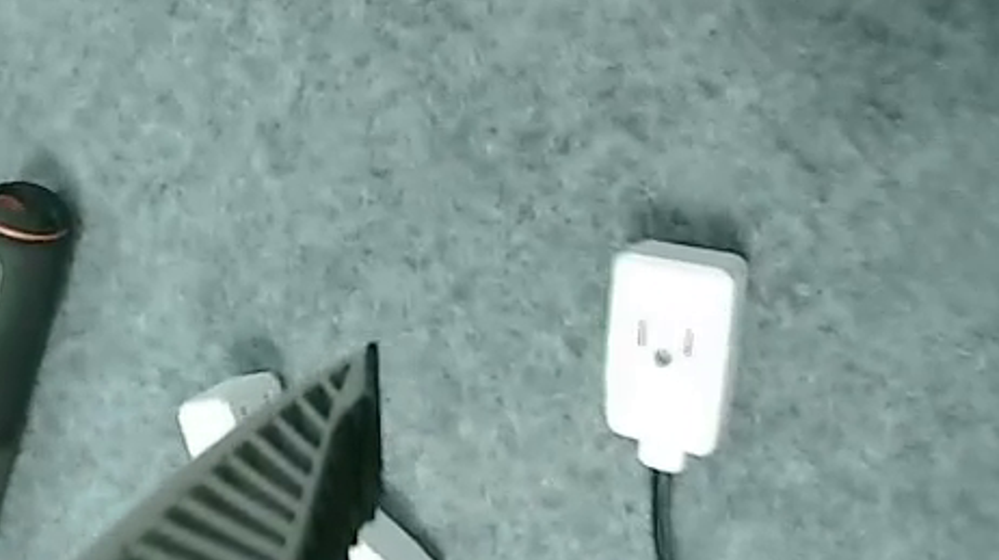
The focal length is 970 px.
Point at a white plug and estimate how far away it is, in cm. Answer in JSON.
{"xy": [673, 295], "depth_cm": 24.0}
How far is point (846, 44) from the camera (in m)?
0.234
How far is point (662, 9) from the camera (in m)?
0.254
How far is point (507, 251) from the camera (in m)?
0.284
